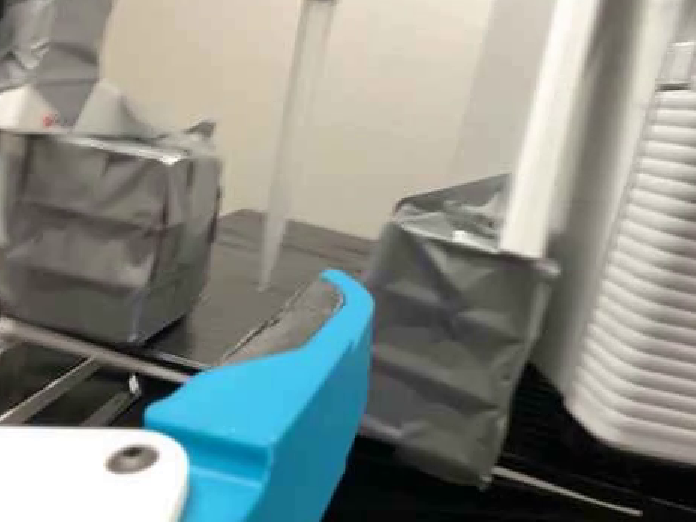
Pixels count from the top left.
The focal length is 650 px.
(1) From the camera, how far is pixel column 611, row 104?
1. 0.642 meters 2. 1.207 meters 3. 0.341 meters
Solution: 3
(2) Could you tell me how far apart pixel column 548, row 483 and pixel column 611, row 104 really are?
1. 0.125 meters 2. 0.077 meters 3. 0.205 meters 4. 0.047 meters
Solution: 3
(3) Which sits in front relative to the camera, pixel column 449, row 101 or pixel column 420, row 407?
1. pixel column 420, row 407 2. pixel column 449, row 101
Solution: 1
